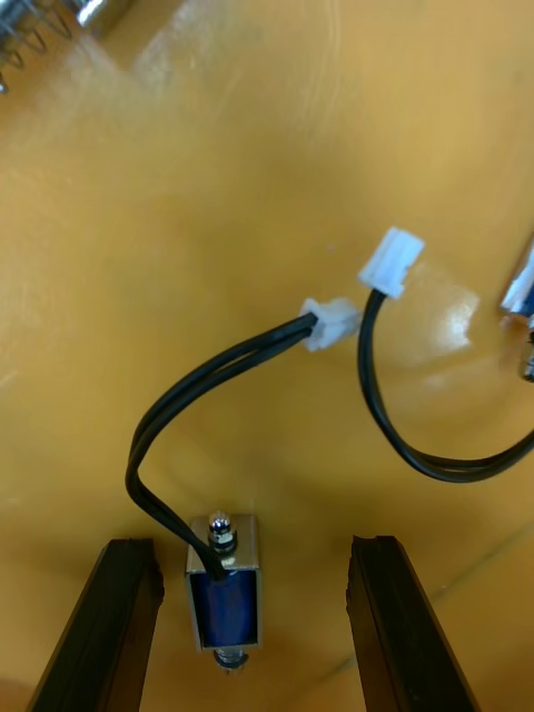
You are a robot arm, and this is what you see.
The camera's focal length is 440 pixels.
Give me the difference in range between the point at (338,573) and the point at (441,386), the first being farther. By about 2.3 cm.
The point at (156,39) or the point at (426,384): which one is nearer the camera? the point at (156,39)
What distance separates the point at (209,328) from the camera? Estimated at 7.8 cm.
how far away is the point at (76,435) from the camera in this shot I'd say 8.5 cm.
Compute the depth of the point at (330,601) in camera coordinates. 11.7 cm, roughly.
